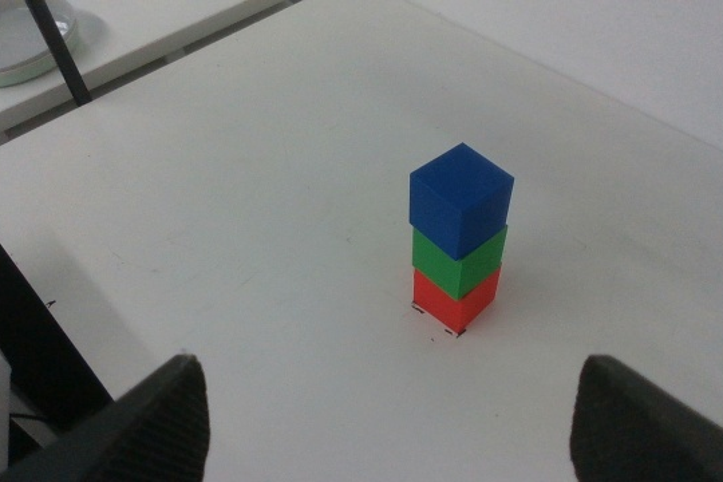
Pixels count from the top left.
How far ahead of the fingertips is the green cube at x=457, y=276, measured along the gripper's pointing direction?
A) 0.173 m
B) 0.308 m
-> B
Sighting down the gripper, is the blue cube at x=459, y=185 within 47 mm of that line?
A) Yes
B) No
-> B
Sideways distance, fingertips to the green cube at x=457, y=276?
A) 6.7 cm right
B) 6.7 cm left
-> A
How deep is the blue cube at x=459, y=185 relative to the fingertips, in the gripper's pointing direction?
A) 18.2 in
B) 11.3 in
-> B
